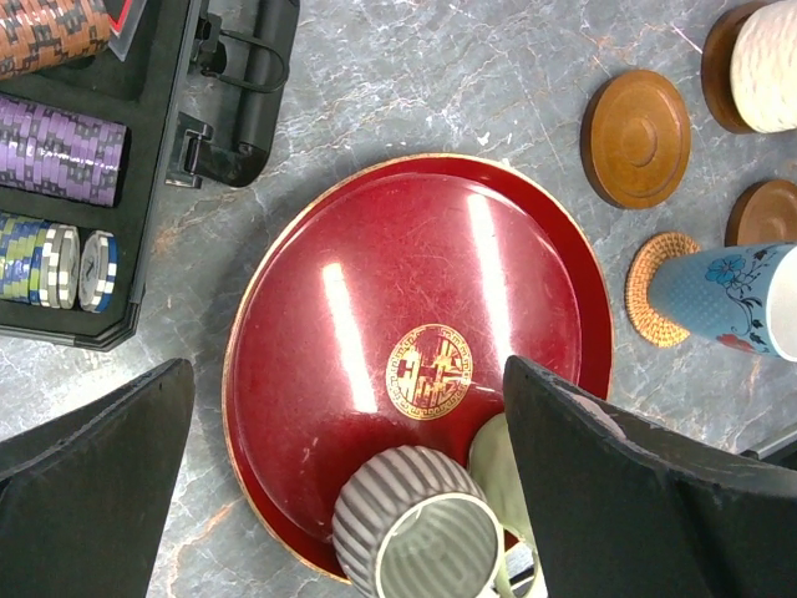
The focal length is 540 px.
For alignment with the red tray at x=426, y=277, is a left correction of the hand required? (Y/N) N
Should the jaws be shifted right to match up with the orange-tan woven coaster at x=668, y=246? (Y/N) Y
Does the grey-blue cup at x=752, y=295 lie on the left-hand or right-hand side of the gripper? right
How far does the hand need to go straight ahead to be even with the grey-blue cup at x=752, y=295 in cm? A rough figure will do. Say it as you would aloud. fifteen centimetres
